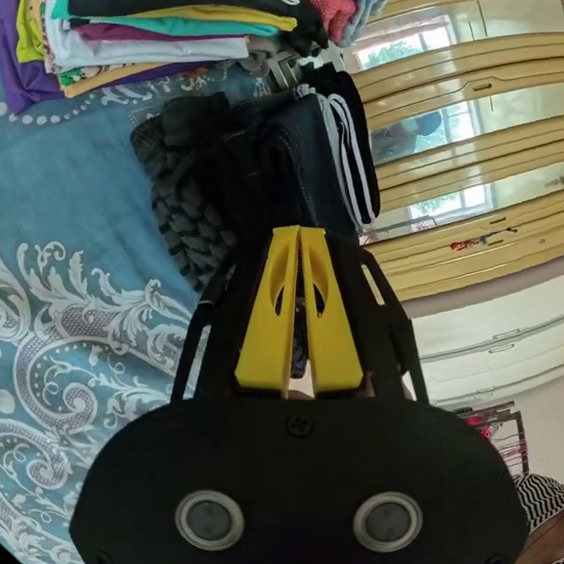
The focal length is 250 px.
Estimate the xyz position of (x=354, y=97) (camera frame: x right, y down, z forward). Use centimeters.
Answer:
(18.7, -47.5, 50.7)

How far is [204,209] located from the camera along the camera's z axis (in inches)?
10.17

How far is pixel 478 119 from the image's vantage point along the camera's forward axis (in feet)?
2.583

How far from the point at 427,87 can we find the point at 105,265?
1.268m

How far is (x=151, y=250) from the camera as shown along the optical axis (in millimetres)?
308

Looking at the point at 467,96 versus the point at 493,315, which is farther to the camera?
the point at 493,315

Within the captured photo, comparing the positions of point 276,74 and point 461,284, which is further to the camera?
point 461,284

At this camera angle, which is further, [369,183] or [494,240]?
[494,240]

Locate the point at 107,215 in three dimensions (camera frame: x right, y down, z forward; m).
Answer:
(-0.216, -0.072, 0.253)

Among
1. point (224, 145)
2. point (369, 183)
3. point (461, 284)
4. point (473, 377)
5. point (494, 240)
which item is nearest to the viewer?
point (224, 145)

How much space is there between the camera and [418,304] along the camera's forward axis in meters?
1.695

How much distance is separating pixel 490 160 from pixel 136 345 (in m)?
1.528

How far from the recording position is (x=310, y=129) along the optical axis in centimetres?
35.9

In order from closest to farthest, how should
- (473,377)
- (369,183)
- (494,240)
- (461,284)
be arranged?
(369,183) < (494,240) < (461,284) < (473,377)

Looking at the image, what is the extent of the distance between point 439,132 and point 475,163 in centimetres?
25.4

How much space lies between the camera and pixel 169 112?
268 millimetres

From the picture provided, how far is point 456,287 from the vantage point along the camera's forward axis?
152.8 centimetres

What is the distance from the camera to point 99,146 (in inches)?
9.38

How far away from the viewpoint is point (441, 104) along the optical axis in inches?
30.20

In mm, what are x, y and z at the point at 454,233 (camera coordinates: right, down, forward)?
(1009, -254, 1212)

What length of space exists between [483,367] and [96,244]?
3.054 meters

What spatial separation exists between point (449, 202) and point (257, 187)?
4.496 ft

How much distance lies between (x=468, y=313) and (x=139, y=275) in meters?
2.018
